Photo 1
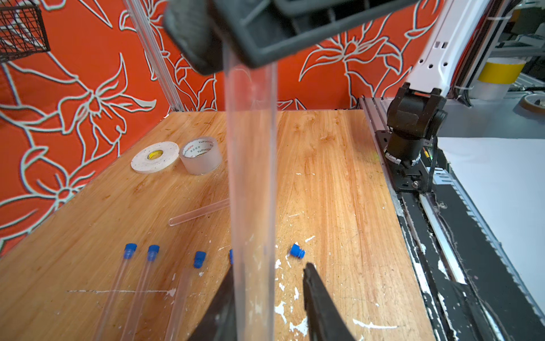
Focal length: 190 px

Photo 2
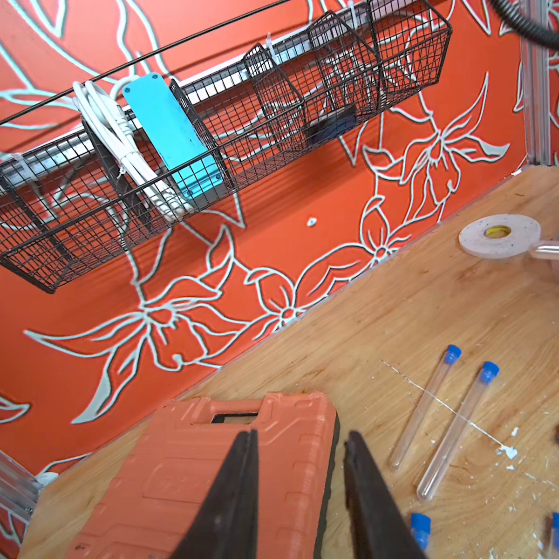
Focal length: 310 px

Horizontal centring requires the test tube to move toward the left.
